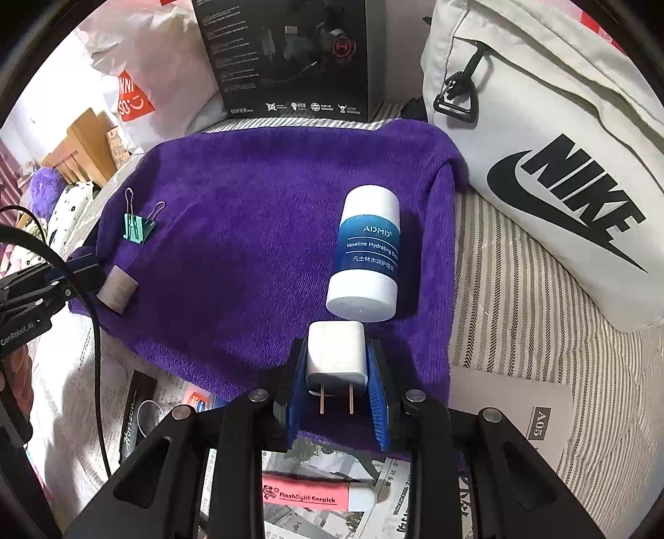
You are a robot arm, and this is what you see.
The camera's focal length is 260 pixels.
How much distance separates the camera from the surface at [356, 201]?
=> 14.3 centimeters
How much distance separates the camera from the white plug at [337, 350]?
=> 10.9 centimeters
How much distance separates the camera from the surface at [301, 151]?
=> 20.5 centimeters
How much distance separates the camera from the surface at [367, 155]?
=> 19.1 centimeters
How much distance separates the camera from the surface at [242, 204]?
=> 19.8 centimeters
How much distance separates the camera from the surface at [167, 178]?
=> 23.4 centimeters
